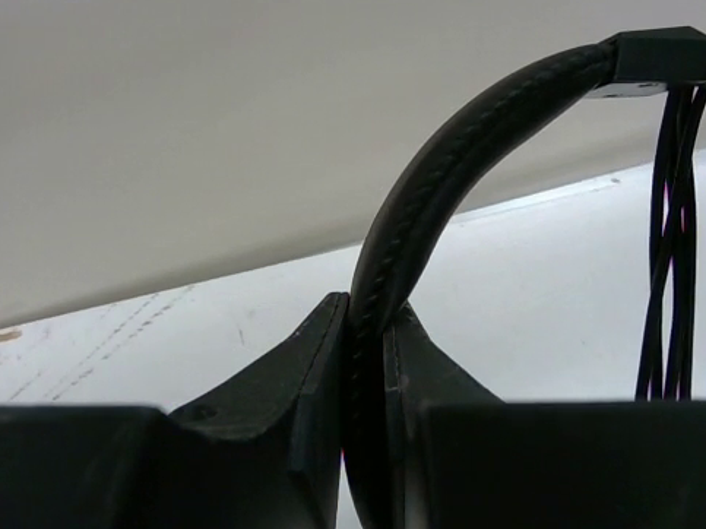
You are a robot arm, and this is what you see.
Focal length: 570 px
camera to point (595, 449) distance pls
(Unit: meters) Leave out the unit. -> 0.035
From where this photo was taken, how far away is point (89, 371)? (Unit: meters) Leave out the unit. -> 0.541
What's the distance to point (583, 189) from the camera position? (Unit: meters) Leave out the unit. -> 0.539
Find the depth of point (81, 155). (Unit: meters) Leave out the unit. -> 0.430
